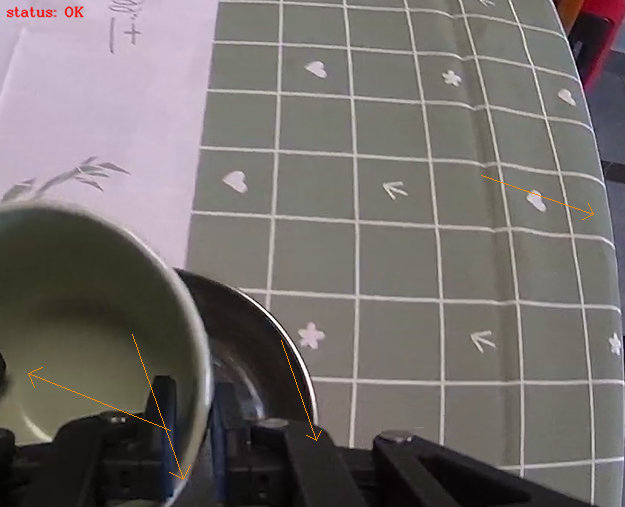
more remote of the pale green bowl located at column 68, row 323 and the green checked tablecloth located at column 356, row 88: The green checked tablecloth.
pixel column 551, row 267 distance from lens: 0.34 metres.
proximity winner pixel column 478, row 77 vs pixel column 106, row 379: Pixel column 106, row 379.
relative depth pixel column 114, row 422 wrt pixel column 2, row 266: -0.04 metres.
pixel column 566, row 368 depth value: 0.32 metres.
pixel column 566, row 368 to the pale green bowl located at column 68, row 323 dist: 0.29 metres.
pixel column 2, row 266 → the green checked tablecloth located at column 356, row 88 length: 0.30 metres.
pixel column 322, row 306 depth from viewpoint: 0.32 metres.
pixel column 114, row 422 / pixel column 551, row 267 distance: 0.31 metres.
